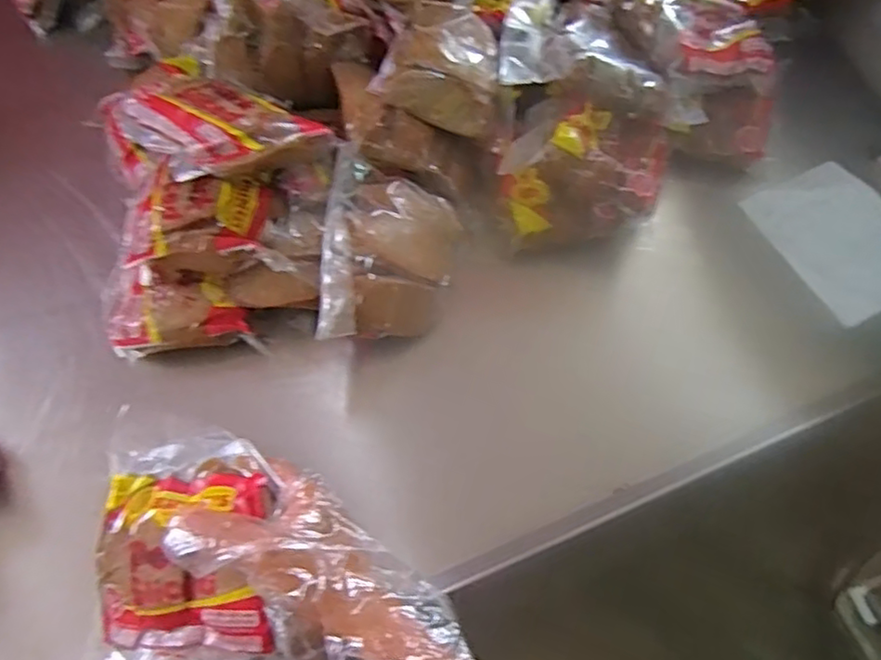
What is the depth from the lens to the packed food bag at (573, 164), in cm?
49.7
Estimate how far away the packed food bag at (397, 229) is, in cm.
45.5
